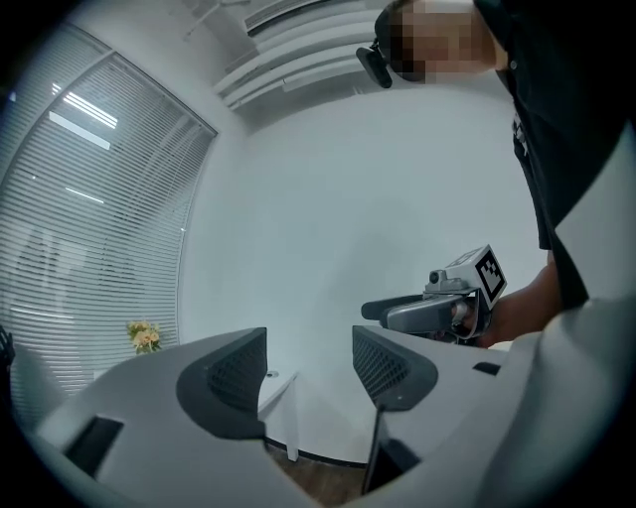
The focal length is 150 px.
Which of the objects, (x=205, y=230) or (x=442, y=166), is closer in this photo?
(x=442, y=166)

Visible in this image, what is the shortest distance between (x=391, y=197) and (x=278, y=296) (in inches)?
30.38

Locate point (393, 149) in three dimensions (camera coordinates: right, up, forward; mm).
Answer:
(430, 600, 699)

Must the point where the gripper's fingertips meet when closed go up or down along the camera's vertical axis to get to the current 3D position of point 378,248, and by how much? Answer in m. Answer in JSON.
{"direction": "up", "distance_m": 0.079}

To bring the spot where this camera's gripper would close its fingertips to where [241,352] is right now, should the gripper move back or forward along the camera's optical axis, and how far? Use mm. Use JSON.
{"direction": "back", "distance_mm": 32}

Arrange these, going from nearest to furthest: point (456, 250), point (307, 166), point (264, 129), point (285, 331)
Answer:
point (456, 250), point (285, 331), point (307, 166), point (264, 129)

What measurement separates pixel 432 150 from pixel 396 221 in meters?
0.515

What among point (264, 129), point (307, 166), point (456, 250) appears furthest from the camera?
point (264, 129)

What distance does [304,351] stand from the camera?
2.208 feet

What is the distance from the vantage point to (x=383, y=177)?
697 millimetres

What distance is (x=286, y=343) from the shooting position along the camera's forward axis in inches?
28.10

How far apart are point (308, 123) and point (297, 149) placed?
0.309 metres

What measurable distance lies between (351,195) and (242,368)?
0.796 metres

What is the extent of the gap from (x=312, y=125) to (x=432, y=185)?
97.2 centimetres

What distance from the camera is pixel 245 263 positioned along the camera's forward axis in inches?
35.74

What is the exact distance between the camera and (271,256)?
84.7 centimetres

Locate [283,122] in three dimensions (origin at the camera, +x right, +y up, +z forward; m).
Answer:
(-0.312, 1.224, 1.106)

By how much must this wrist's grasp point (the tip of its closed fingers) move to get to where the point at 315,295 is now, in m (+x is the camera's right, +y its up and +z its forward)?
(-0.018, -0.147, 0.605)

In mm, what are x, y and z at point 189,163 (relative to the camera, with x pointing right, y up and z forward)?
(-866, 617, 734)

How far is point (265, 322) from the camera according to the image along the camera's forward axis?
78.0 centimetres

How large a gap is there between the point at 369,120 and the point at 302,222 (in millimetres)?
858

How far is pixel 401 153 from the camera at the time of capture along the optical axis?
677mm

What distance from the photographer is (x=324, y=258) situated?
73.3cm

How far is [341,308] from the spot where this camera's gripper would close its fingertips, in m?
0.594

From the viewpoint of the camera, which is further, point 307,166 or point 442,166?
point 307,166

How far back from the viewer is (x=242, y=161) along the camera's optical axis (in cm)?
116.3

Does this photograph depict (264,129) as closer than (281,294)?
No
